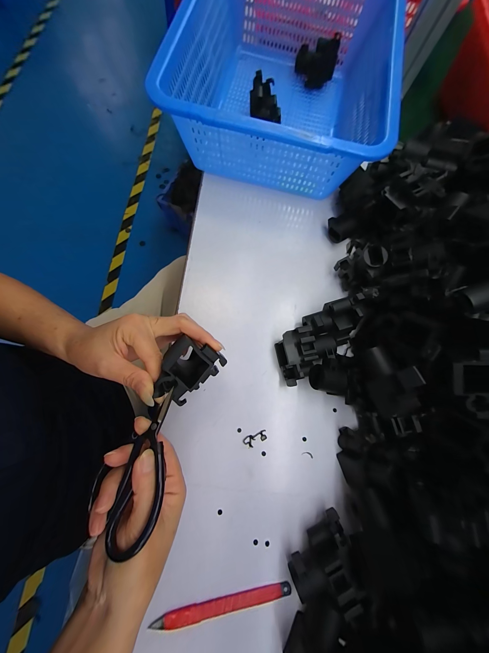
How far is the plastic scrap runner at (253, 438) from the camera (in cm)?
27.9
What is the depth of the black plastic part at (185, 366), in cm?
21.0
